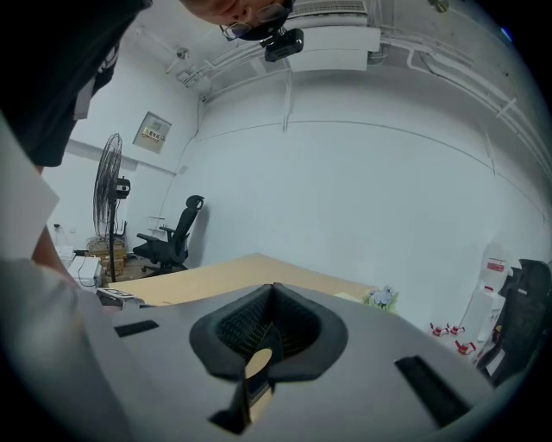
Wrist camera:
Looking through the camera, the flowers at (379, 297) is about 31.6 cm away.
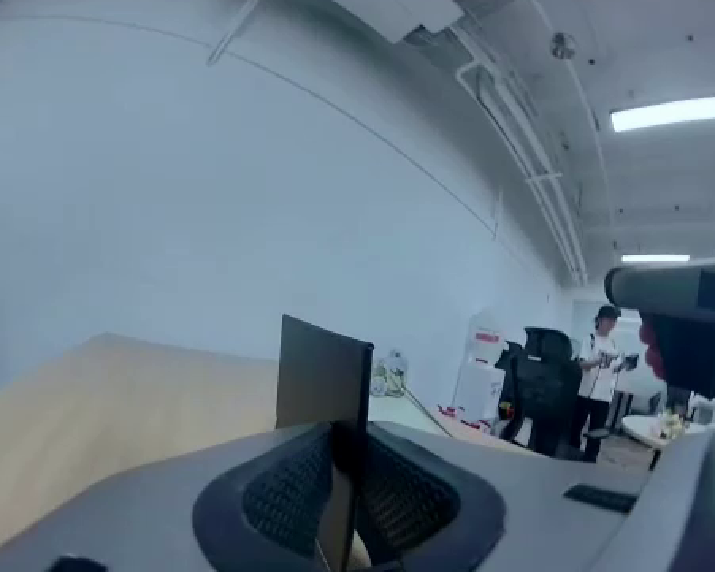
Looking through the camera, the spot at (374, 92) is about 129.5 cm away.
